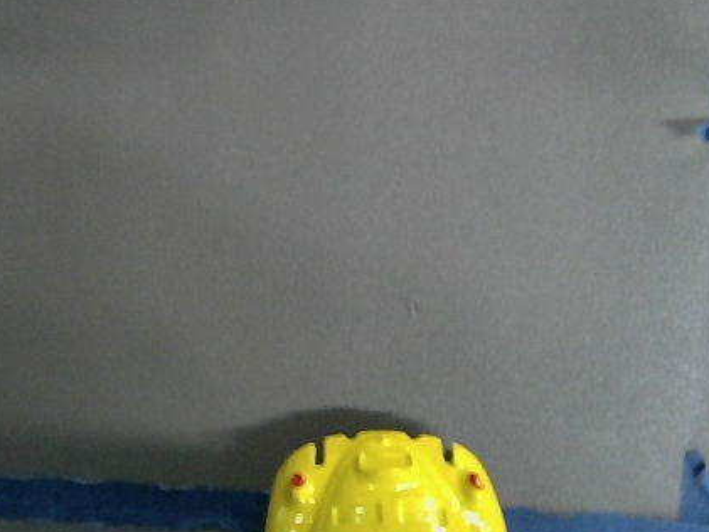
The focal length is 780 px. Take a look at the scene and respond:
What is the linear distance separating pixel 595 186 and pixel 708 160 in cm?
2.4

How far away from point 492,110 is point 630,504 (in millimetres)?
88

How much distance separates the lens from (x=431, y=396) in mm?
166

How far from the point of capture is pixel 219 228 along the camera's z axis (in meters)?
0.16

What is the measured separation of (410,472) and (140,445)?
5.9cm

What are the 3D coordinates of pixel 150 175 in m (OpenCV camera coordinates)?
(-0.043, -0.019, 0.161)

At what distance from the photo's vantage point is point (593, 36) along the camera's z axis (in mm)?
163

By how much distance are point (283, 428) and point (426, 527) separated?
0.04 meters

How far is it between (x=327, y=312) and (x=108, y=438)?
0.177 ft

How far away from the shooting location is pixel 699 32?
0.16 metres

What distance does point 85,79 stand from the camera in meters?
0.16

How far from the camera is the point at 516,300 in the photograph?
165mm

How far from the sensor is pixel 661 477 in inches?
6.66

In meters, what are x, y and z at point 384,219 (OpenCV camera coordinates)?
(0.006, -0.010, 0.163)

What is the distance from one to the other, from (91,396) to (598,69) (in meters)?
0.13

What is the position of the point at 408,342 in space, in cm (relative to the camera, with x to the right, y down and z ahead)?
(1.1, 1.6, 16.5)

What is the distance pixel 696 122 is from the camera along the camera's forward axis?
0.17m

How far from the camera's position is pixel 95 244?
0.16 metres
